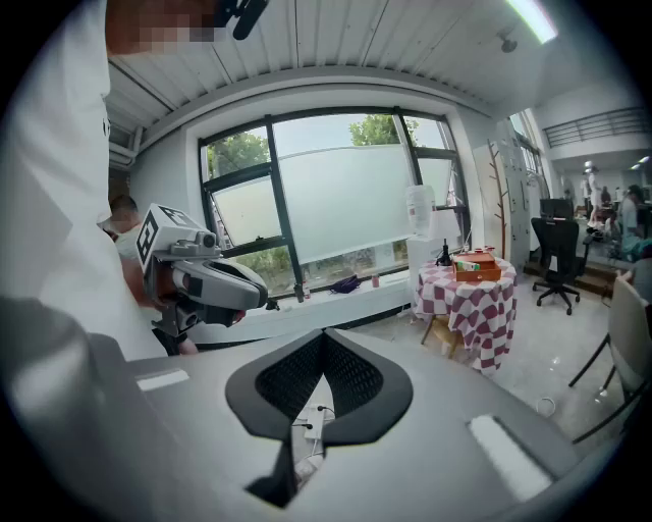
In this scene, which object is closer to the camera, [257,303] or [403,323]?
[257,303]

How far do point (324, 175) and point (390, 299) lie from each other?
5.068 ft

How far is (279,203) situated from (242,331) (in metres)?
1.465

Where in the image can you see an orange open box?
[477, 268]

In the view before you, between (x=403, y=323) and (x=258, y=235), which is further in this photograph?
(x=258, y=235)

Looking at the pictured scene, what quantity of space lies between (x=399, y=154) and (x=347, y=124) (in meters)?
0.756

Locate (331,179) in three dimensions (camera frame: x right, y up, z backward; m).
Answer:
(0.059, 0.852, -1.643)

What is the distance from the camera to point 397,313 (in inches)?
61.89

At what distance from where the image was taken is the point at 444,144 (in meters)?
1.738

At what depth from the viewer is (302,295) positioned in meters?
1.595

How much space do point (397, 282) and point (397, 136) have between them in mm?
1888

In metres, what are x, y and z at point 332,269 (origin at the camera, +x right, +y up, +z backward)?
(0.075, -0.171, -1.838)

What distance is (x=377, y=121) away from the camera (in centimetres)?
159.0

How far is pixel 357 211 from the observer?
5.657 ft

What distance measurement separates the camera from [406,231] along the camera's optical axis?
71.89 inches

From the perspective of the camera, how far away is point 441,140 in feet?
5.653

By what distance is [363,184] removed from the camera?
66.42 inches

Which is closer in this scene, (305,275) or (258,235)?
(258,235)
